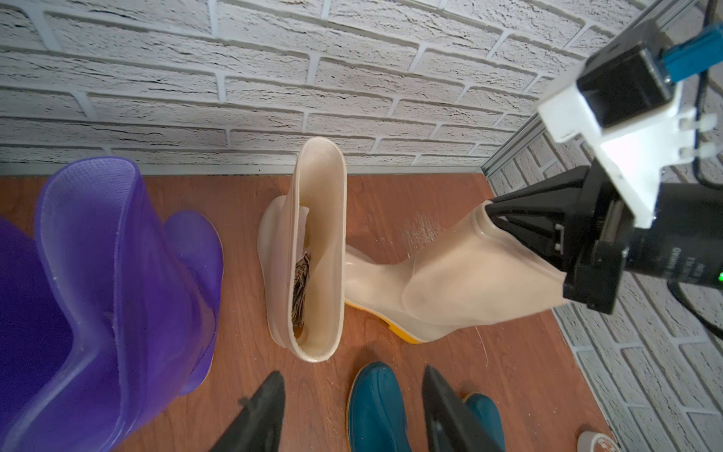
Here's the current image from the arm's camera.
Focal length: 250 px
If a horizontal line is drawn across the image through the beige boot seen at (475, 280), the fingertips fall below it.
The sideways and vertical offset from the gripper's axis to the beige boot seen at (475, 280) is 13 cm right and 8 cm down.
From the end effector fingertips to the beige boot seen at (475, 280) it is 22 cm.
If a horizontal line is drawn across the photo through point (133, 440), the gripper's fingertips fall above it.
